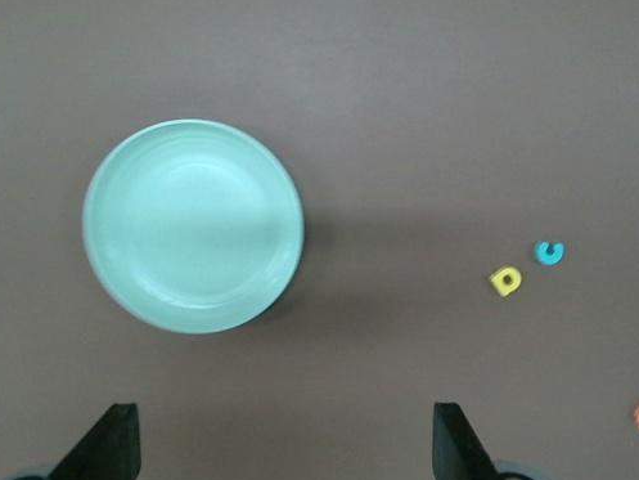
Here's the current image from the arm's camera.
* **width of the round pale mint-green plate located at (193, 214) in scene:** 7.8 in
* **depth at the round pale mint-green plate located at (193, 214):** 18.5 in
